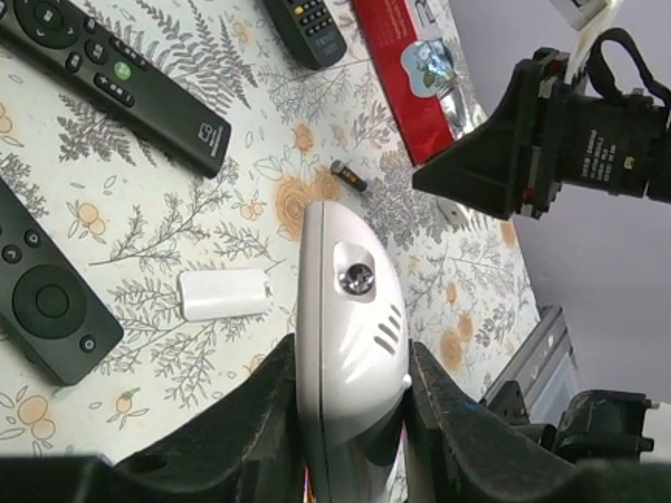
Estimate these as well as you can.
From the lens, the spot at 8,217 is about 25.7 cm away.
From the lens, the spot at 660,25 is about 62.5 cm away.
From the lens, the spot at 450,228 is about 59.2 cm away.
